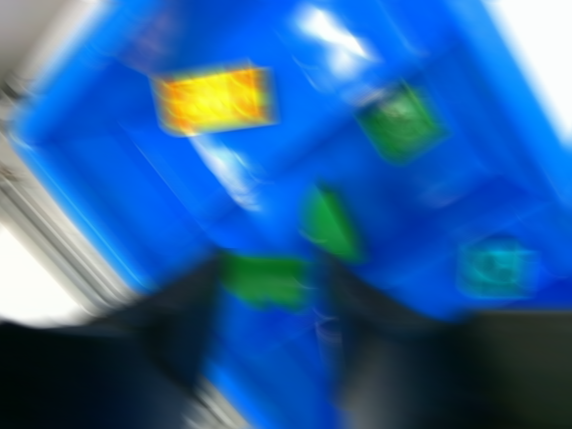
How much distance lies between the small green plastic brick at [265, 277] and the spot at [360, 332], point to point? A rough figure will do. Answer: 86 millimeters
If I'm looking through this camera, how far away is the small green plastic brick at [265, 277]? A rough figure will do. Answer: 150 millimeters
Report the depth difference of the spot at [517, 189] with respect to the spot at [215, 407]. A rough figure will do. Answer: -164 millimeters
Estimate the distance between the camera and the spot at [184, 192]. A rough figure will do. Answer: 249 millimeters
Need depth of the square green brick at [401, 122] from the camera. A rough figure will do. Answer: 190 millimeters
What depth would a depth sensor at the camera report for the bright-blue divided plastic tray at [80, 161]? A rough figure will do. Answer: 189 millimeters
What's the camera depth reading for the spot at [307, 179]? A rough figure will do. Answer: 231 millimeters
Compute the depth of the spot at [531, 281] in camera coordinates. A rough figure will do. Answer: 224 millimeters
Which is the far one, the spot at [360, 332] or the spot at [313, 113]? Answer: The spot at [313, 113]
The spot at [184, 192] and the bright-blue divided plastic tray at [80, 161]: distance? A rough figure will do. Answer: 73 millimeters
